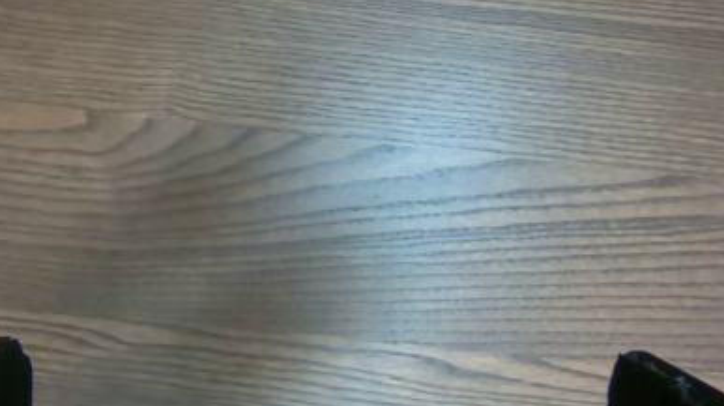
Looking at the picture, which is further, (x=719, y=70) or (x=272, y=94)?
(x=719, y=70)

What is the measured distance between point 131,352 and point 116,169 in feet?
0.36

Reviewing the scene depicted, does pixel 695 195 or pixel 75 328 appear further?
pixel 695 195

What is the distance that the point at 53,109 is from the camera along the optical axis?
0.35 m

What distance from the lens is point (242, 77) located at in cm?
36.4

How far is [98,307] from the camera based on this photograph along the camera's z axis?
356mm

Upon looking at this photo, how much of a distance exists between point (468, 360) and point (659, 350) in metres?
0.12

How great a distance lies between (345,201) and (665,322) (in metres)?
0.21

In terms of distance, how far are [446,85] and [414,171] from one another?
0.06m

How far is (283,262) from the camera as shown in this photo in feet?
1.20

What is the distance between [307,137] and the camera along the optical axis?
368 mm

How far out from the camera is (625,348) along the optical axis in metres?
0.39

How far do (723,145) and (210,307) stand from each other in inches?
13.16

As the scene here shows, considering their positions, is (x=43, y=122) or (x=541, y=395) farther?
(x=541, y=395)

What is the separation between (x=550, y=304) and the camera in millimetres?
383

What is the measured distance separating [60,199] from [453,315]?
24.6 cm

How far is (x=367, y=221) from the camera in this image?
0.37m

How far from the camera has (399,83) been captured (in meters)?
0.37

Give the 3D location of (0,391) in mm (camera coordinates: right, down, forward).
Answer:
(-53, 28, 87)

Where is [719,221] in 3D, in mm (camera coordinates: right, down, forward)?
(222, 11, 394)

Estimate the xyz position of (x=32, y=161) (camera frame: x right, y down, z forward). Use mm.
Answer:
(-198, -24, 351)
